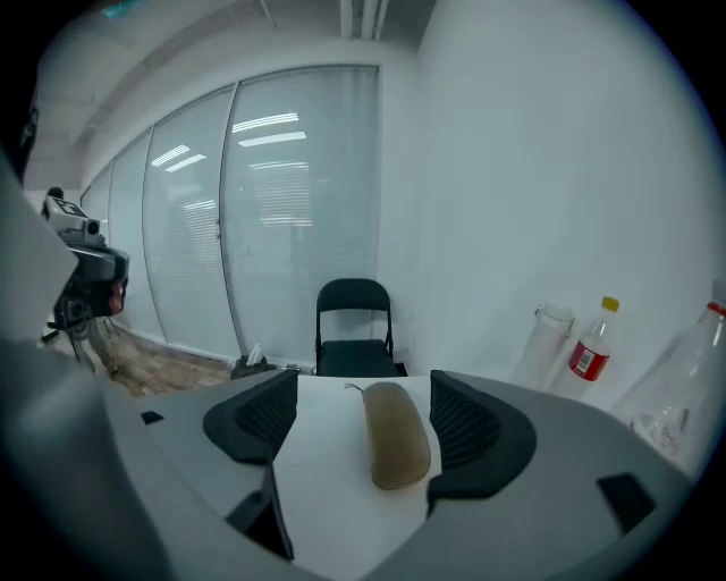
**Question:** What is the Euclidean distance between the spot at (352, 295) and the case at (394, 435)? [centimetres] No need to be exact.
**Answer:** 90 cm.

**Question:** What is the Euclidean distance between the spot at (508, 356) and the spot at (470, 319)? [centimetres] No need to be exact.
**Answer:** 19 cm.

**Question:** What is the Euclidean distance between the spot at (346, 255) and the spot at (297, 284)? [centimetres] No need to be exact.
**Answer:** 40 cm.

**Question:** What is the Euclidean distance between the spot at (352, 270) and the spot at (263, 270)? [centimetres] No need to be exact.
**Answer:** 63 cm.

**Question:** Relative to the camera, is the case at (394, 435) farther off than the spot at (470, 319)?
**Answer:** Nope.

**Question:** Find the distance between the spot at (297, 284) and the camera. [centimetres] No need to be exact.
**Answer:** 116 cm.

